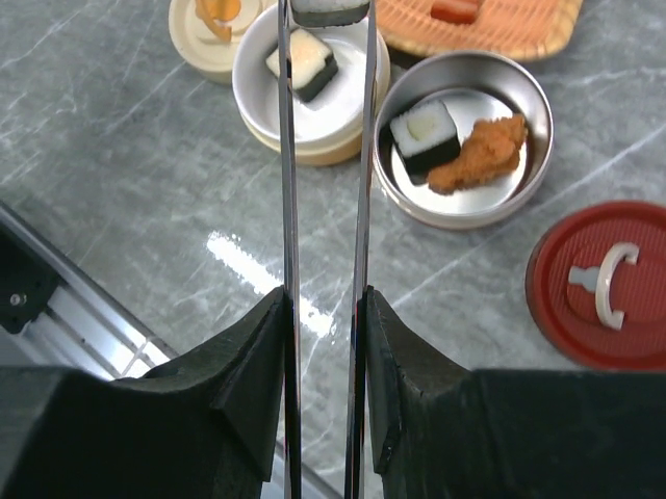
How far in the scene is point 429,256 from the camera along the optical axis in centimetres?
30.9

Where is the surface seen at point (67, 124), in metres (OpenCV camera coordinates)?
(-0.268, -0.121, 0.396)

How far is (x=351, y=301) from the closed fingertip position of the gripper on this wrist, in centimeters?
17.2

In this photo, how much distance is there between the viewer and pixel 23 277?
37.8cm

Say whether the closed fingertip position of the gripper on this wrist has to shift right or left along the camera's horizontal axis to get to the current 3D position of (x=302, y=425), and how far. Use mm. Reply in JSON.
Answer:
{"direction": "left", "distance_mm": 25}

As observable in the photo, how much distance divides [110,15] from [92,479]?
48.3 cm

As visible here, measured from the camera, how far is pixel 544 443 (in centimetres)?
3.0

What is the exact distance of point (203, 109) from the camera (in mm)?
363

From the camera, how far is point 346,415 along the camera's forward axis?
31.3 centimetres

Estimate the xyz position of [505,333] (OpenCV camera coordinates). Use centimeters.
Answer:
(11.8, 6.2, 29.2)

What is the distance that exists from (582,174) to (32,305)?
0.477 metres

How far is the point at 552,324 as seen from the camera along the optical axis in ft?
0.887

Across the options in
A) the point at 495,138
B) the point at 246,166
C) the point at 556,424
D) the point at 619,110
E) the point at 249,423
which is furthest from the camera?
the point at 246,166

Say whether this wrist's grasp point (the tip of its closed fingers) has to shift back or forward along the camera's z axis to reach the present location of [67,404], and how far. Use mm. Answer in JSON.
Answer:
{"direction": "back", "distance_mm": 117}

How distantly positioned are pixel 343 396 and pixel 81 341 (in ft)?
0.811

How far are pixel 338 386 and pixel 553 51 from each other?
276 millimetres

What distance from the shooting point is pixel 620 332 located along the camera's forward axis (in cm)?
26.5

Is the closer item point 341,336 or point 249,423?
point 249,423

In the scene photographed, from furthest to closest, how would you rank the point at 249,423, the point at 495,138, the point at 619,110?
1. the point at 619,110
2. the point at 495,138
3. the point at 249,423

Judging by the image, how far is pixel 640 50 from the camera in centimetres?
28.9

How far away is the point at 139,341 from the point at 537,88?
0.365 meters

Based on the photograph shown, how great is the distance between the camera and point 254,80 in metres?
0.309

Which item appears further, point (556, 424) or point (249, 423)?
point (249, 423)

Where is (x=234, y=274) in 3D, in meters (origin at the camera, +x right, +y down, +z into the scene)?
(-0.089, 0.023, 0.343)

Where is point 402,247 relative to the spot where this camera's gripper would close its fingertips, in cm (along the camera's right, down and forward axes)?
(5.2, -1.8, 16.5)

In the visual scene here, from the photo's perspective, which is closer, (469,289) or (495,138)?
(495,138)

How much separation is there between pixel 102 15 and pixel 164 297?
288 millimetres
